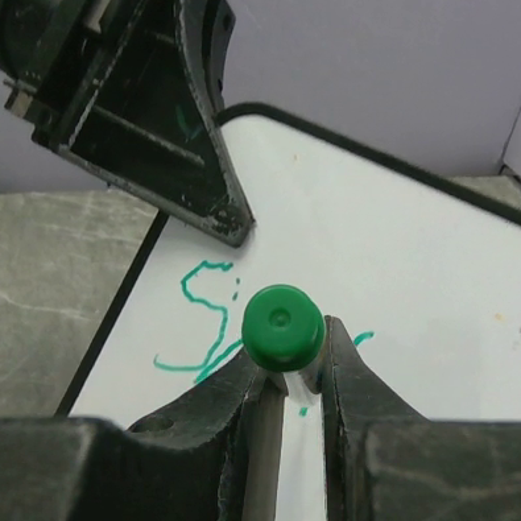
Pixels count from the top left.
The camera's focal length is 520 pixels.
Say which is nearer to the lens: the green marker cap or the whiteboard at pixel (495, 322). The green marker cap
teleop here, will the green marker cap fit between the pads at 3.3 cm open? Yes
